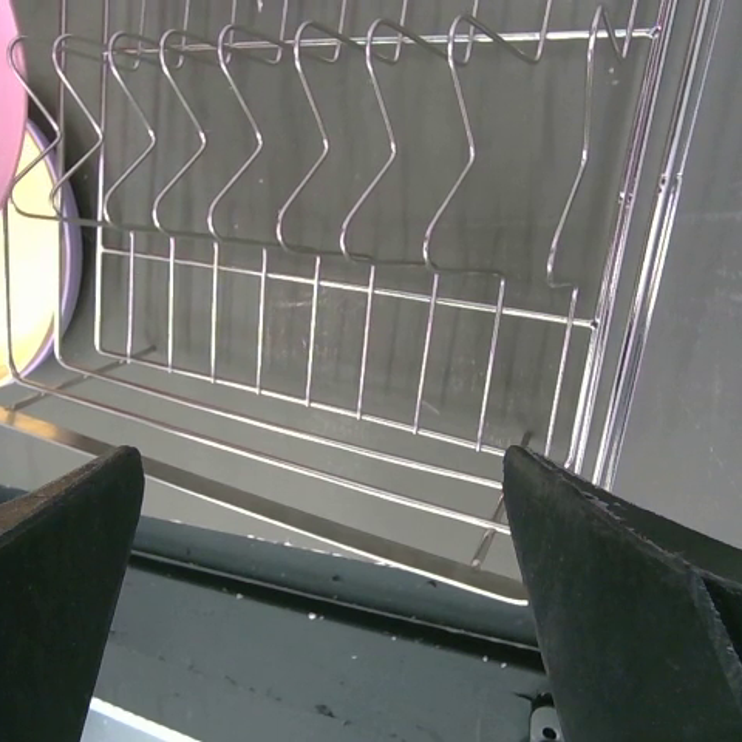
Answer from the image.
<question>what's the forward distance to the dish rack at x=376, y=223 from the fingertips along the gripper's pointing direction
I need it in millimetres.</question>
<answer>175</answer>
<question>Where does the dish rack sit laterally compared with the fingertips in millimetres? Positive means right.</question>
<answer>+24</answer>
